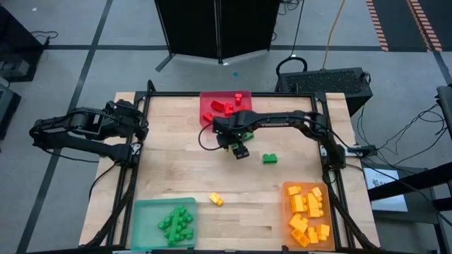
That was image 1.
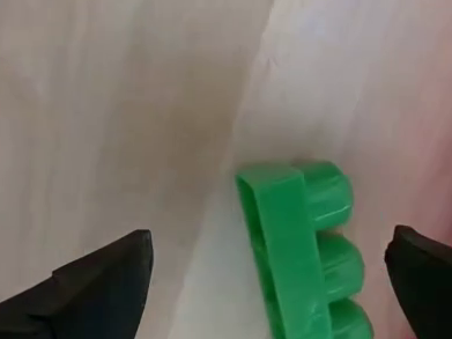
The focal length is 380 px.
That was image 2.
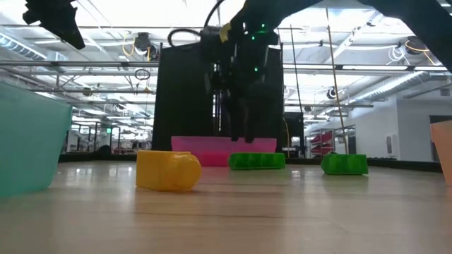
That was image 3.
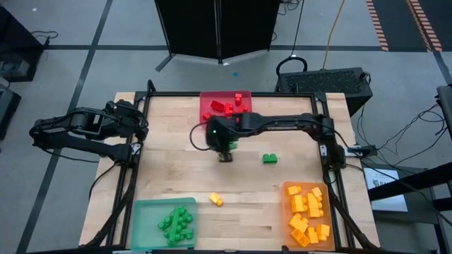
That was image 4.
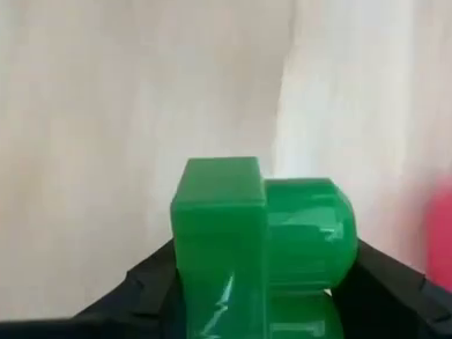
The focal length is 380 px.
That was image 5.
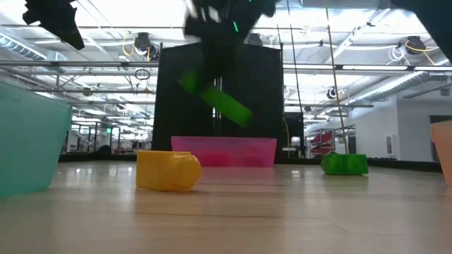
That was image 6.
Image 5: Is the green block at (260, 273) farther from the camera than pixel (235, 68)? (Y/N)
N.
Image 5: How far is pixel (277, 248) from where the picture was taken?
8 centimetres.
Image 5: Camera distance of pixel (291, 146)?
25 centimetres.
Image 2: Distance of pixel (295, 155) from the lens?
16 centimetres.
